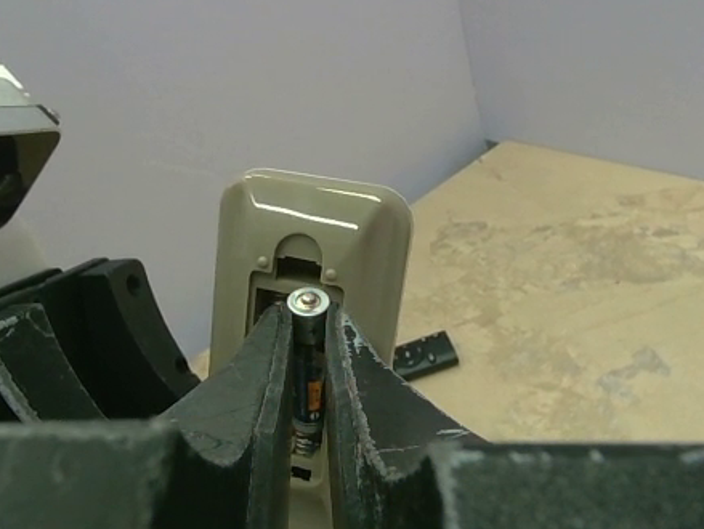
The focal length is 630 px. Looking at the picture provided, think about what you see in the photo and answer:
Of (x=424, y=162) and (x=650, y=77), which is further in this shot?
(x=424, y=162)

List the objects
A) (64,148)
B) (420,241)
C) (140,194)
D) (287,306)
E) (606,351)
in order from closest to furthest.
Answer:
(287,306)
(606,351)
(64,148)
(140,194)
(420,241)

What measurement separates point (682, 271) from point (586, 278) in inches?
3.10

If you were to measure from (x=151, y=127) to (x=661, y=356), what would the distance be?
1.602 ft

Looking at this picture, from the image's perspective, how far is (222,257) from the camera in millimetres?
158

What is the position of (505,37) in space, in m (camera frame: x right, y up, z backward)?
(0.185, 0.274, -0.762)

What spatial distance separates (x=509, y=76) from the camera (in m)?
0.79

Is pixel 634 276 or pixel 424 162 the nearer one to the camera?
pixel 634 276

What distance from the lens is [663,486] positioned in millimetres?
33

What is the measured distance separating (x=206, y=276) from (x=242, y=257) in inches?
21.56

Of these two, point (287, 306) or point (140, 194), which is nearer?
point (287, 306)

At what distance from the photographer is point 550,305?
57.9 centimetres

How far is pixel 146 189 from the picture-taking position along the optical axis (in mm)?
615

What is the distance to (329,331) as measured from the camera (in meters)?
0.12

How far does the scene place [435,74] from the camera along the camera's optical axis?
2.612 feet

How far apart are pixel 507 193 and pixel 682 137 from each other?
0.19 metres

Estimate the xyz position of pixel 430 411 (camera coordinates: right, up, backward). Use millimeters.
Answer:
(10, -20, -86)

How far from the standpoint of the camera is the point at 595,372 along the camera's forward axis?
19.86 inches

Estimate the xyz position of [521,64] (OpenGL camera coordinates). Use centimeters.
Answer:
(20.5, 24.2, -76.7)

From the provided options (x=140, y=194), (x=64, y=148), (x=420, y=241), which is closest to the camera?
(x=64, y=148)

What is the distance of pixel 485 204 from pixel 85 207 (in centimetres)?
43.5

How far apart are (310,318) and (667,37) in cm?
61.9

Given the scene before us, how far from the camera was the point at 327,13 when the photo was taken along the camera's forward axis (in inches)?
26.64
